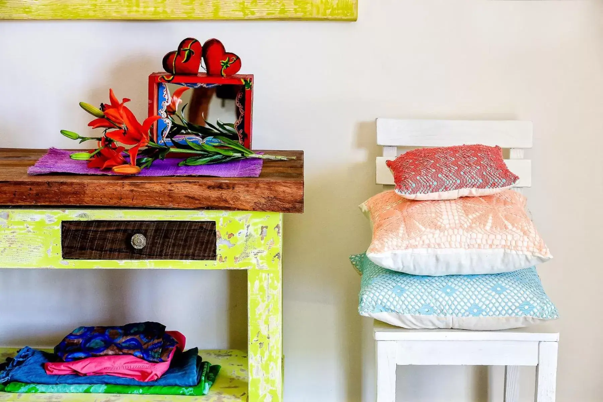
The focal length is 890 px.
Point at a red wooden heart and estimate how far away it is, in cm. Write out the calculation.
Position in the image: (184, 58)
Edge pixels: (168, 71), (200, 45)
Span in pixels = sqrt((200 - 168)**2 + (71 - 45)**2) = 41 px
Physical span ~ 9.8 cm
Distance = focal length * physical span / span in pixels = 890 * 9.8 / 41 = 212.7 cm
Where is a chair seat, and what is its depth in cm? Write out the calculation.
Position in the image: (465, 334)
Edge pixels: (374, 333), (557, 334)
Span in pixels = sqrt((557 - 374)**2 + (334 - 333)**2) = 183 px
Physical span ~ 38.4 cm
Distance = focal length * physical span / span in pixels = 890 * 38.4 / 183 = 186.8 cm
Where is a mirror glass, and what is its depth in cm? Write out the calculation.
Position in the image: (210, 103)
Edge pixels: (169, 95), (236, 105)
Span in pixels = sqrt((236 - 169)**2 + (105 - 95)**2) = 68 px
Physical span ~ 16.1 cm
Distance = focal length * physical span / span in pixels = 890 * 16.1 / 68 = 210.7 cm
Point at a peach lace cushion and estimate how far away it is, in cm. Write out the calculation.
Position in the image: (454, 235)
Edge pixels: (373, 231), (541, 239)
Span in pixels = sqrt((541 - 373)**2 + (239 - 231)**2) = 168 px
Physical span ~ 35.1 cm
Distance = focal length * physical span / span in pixels = 890 * 35.1 / 168 = 185.9 cm
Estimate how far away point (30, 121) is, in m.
2.357
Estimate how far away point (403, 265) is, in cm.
185.3
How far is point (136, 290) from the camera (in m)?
2.424
